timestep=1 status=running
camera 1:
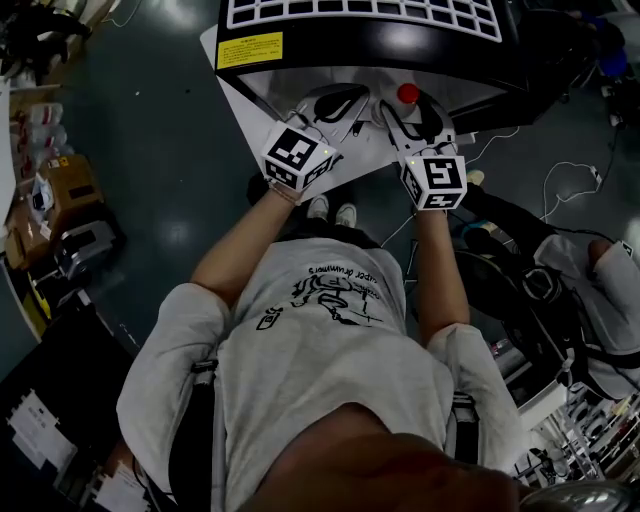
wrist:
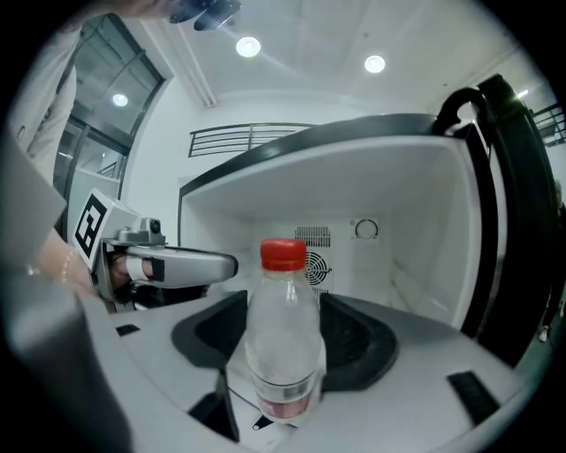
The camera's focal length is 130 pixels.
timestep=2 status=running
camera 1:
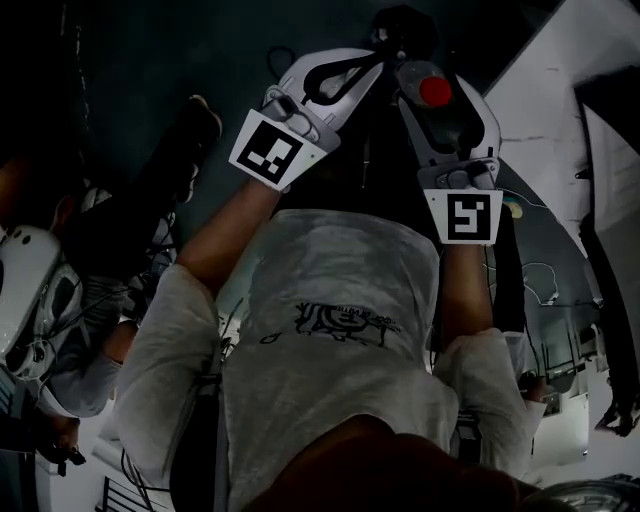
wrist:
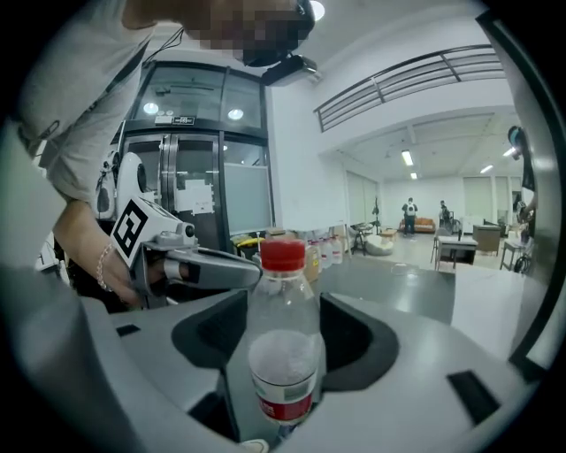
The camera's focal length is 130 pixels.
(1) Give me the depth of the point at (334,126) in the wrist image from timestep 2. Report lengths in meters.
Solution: 2.423 meters.
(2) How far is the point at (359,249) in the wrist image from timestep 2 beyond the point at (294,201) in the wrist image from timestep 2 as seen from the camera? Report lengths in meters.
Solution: 1.217 meters.
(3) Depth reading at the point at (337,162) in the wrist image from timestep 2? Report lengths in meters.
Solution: 3.450 meters.
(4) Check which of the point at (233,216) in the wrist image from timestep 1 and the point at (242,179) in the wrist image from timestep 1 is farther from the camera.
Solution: The point at (233,216) in the wrist image from timestep 1.
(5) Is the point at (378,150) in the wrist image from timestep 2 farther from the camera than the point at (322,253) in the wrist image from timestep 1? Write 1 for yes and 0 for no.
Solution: 1
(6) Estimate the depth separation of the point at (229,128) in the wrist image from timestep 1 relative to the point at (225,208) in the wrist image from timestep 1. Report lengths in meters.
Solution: 2.459 meters.
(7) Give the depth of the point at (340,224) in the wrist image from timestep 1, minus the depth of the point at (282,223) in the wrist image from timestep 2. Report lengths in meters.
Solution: -2.215 meters.
